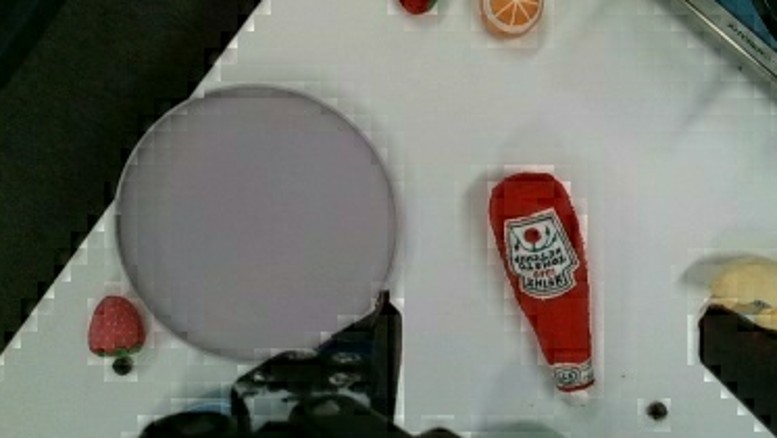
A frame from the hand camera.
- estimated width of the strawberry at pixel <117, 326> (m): 0.04
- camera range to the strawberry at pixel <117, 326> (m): 0.52
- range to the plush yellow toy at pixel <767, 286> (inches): 19
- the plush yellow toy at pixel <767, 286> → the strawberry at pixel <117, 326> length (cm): 51
